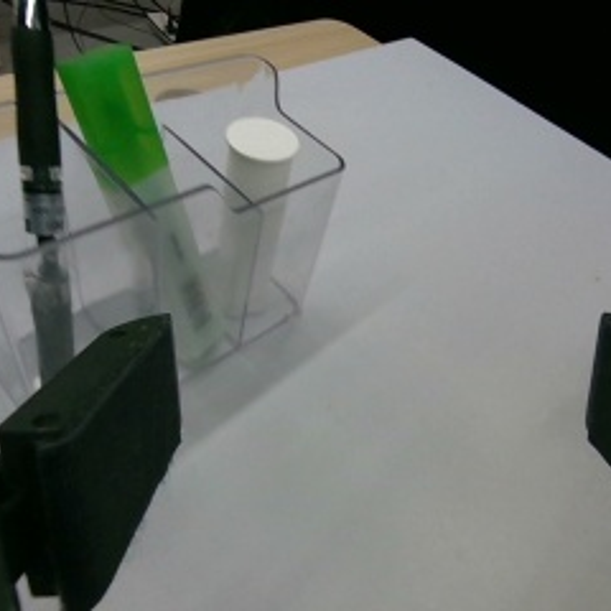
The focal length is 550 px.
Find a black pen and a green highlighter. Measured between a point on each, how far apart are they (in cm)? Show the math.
Black pen: at (31, 36), depth: about 15.4 cm
Green highlighter: at (100, 72), depth: about 16.9 cm
Gap in the image plane: about 1.4 cm
Depth gap = 16.9 - 15.4 = 1.5 cm
Total distance = sqrt(gap in the image plane^2 + depth gap^2) = sqrt(1.4^2 + 1.5^2) = 2.1 cm
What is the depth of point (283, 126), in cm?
22.5
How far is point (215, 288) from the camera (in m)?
0.20
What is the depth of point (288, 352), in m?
0.26
